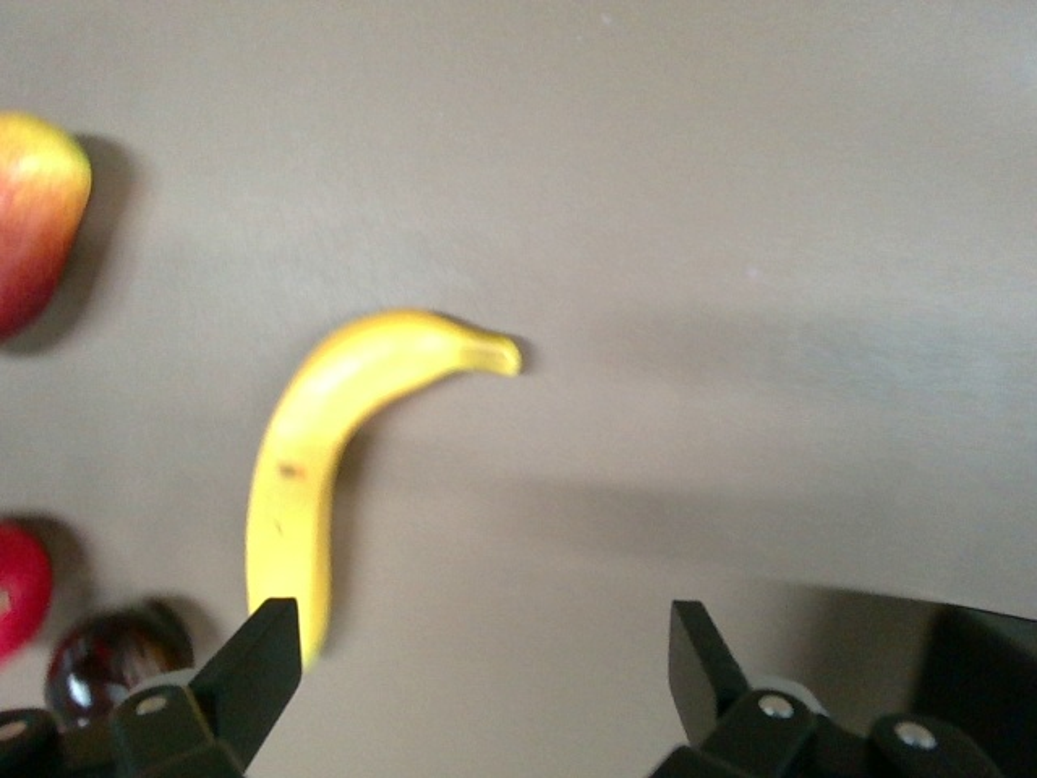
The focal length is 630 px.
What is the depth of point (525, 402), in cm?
29.8
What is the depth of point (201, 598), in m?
0.32
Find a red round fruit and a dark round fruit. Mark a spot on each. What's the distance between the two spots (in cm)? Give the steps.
Red round fruit: at (13, 584), depth ≈ 28.7 cm
Dark round fruit: at (114, 658), depth ≈ 27.9 cm
Difference in the image plane ≈ 6.0 cm
Depth difference = 28.7 − 27.9 = 0.8 cm
Straight-line distance = √(difference in the image plane² + depth difference²) = √(6.0² + 0.8²) = 6.1 cm
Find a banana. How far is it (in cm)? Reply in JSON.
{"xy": [308, 469], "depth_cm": 27.1}
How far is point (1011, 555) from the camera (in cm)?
29.0
